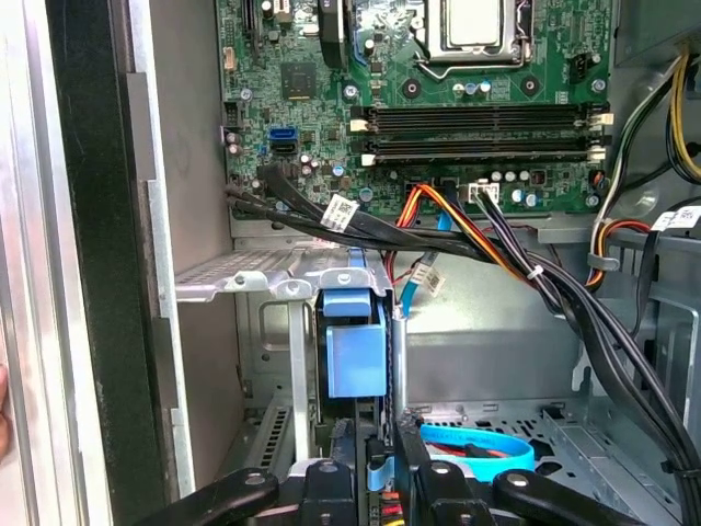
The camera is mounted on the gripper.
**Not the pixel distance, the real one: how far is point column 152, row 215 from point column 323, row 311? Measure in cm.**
Approx. 6 centimetres

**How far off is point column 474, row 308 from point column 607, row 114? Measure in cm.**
Approx. 15 centimetres

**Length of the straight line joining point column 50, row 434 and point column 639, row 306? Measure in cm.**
Approx. 41 centimetres

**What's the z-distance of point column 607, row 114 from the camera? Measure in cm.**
Approx. 26 centimetres

